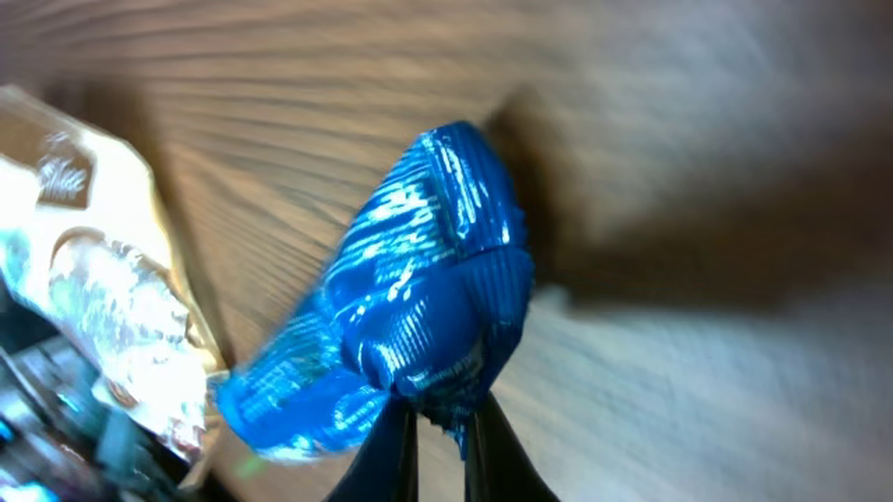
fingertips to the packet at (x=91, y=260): 22.7 cm
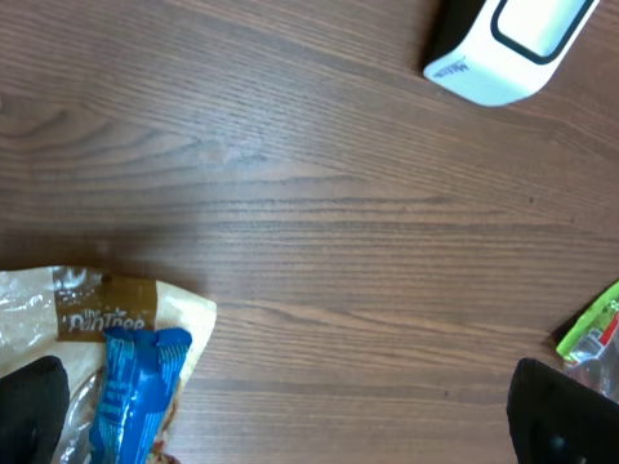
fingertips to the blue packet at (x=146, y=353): 20.1 cm
